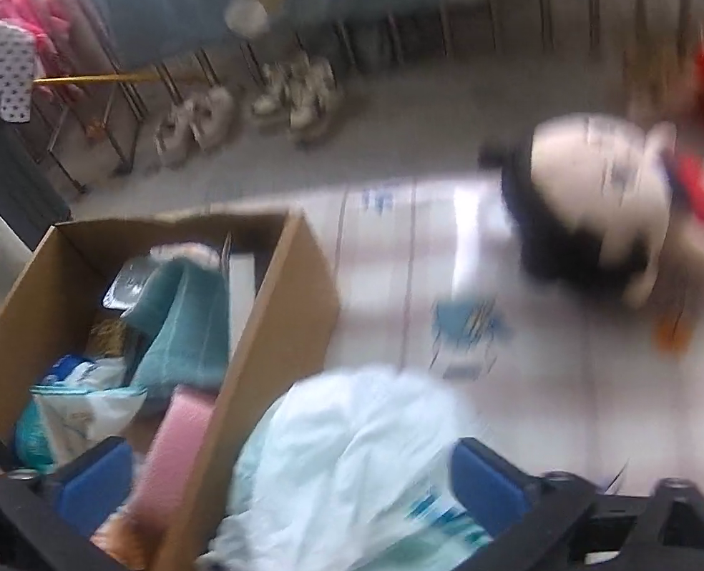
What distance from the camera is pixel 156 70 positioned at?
5.314 ft

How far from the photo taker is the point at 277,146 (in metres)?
1.434

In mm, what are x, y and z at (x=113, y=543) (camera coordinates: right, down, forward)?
(-175, 193, 338)

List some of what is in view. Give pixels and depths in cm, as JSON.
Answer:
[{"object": "white plastic bag", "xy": [354, 463], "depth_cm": 23.7}, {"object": "box", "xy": [275, 341], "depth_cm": 35.5}, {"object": "black-haired doll", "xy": [597, 213], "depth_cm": 36.6}]

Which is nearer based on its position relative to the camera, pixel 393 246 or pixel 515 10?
pixel 393 246

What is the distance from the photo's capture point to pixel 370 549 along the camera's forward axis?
0.211m

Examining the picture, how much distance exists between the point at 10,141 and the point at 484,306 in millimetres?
1164

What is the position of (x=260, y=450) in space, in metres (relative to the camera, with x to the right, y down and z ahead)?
(-0.045, 0.083, 0.258)

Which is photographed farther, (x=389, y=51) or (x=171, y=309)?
(x=389, y=51)

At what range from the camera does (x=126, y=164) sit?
1556 millimetres

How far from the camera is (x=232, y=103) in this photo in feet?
5.133

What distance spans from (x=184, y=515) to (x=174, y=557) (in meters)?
0.025

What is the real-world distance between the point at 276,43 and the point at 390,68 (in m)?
0.358

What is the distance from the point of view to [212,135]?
4.844ft

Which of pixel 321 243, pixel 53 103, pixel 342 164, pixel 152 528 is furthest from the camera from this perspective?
pixel 53 103

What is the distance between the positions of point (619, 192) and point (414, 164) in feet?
3.044

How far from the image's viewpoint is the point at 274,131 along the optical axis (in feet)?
4.842

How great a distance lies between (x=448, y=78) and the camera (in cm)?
144.0
